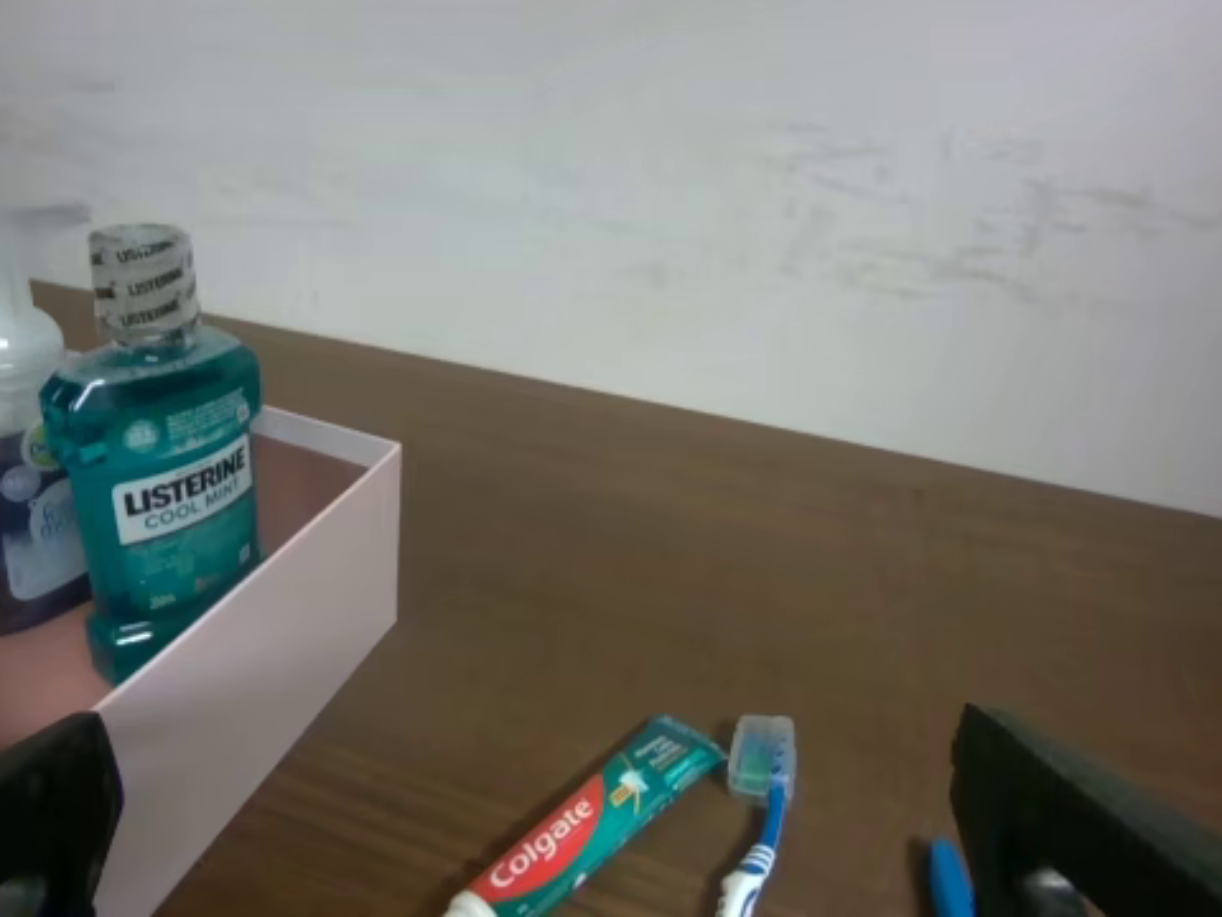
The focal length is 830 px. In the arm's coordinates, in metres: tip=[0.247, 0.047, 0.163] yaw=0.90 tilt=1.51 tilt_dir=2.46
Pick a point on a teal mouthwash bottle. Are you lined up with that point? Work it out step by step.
Teal mouthwash bottle: pixel (151, 403)
Going straight down, the gripper lands: below the image
Offset right in the image ~ -0.117 m
Offset up in the image ~ 0.185 m
Image right, in the arm's axes = (cos(yaw), sin(yaw)) = (cos(0.90), sin(0.90)) = (0.622, 0.783)
Image up, in the arm's axes = (-sin(yaw), cos(yaw)) = (-0.783, 0.622)
Move = offset right * image right + offset up * image up = -0.117 * (0.622, 0.783) + 0.185 * (-0.783, 0.622) = (-0.218, 0.023) m
Target = tip + move = (0.247, 0.047) + (-0.218, 0.023) = (0.029, 0.070) m
Distance to move = sqrt((-0.218)**2 + 0.023**2) = 0.219 m
Lined up (within 0.02 m)? 0.219 >= 0.02, so no
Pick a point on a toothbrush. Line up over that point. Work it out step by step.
Toothbrush: pixel (762, 742)
Going straight down, the gripper lands: below the image
Offset right in the image ~ 0.111 m
Offset up in the image ~ 0.162 m
Image right, in the arm's axes = (cos(yaw), sin(yaw)) = (cos(0.90), sin(0.90)) = (0.622, 0.783)
Image up, in the arm's axes = (-sin(yaw), cos(yaw)) = (-0.783, 0.622)
Move = offset right * image right + offset up * image up = 0.111 * (0.622, 0.783) + 0.162 * (-0.783, 0.622) = (-0.058, 0.188) m
Target = tip + move = (0.247, 0.047) + (-0.058, 0.188) = (0.189, 0.235) m
Distance to move = sqrt((-0.058)**2 + 0.188**2) = 0.197 m
Lined up before the move (within 0.02 m)? 0.197 >= 0.02, so no
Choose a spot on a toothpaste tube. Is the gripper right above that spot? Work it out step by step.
Toothpaste tube: pixel (670, 752)
Going straight down, the gripper lands: below the image
Offset right in the image ~ 0.075 m
Offset up in the image ~ 0.155 m
Image right, in the arm's axes = (cos(yaw), sin(yaw)) = (cos(0.90), sin(0.90)) = (0.622, 0.783)
Image up, in the arm's axes = (-sin(yaw), cos(yaw)) = (-0.783, 0.622)
Move = offset right * image right + offset up * image up = 0.075 * (0.622, 0.783) + 0.155 * (-0.783, 0.622) = (-0.075, 0.155) m
Target = tip + move = (0.247, 0.047) + (-0.075, 0.155) = (0.172, 0.202) m
Distance to move = sqrt((-0.075)**2 + 0.155**2) = 0.172 m
Lined up (within 0.02 m)? 0.172 >= 0.02, so no
